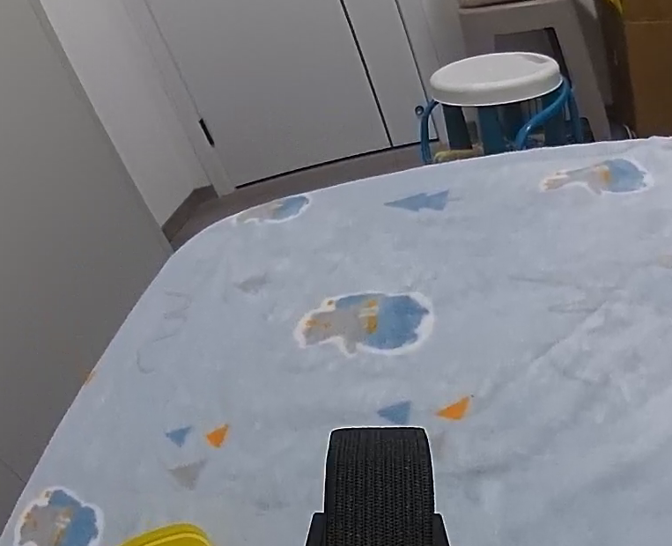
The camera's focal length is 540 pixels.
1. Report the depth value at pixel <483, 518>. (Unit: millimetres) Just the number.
193
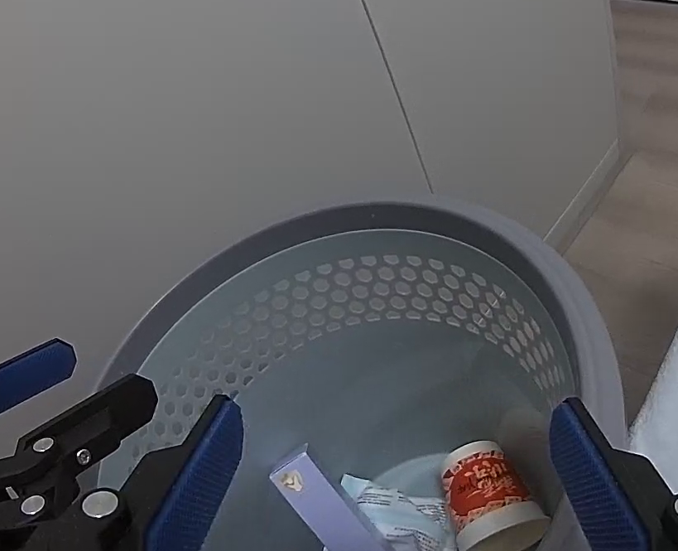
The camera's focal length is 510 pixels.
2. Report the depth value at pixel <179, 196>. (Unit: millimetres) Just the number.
368
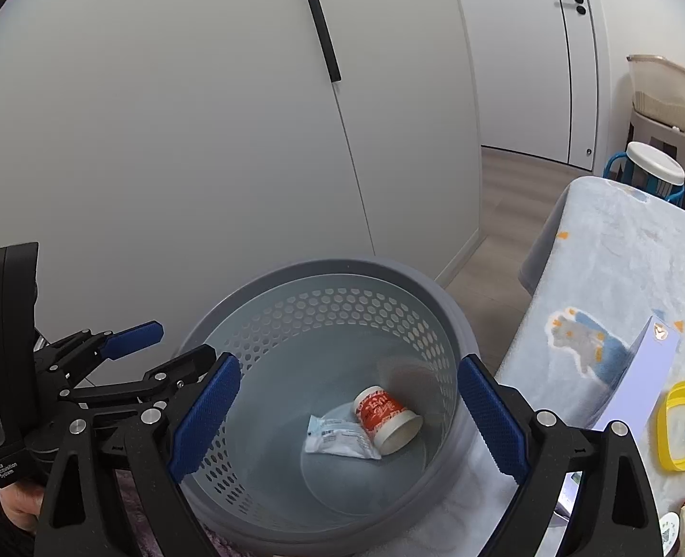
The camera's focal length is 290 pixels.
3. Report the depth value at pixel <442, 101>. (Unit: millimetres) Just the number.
553
